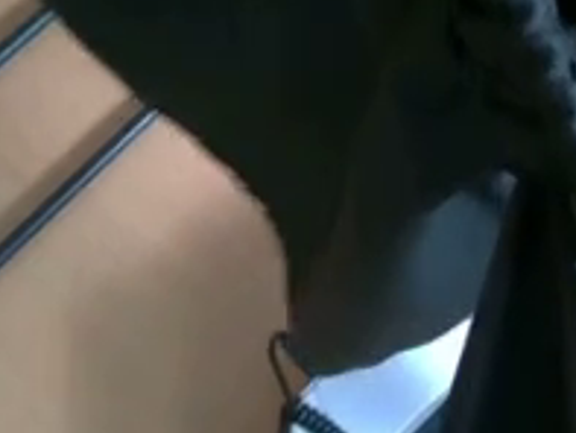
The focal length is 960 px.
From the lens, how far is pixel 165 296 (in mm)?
1204

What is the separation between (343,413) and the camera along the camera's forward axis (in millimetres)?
941

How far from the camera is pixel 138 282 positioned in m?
1.21

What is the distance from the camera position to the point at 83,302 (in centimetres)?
120.2

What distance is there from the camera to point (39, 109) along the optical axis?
1.23m

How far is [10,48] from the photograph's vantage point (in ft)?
4.04

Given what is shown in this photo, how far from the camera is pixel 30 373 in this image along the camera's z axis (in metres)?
1.19

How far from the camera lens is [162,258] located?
1211 millimetres

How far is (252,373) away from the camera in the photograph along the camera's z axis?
1194 millimetres
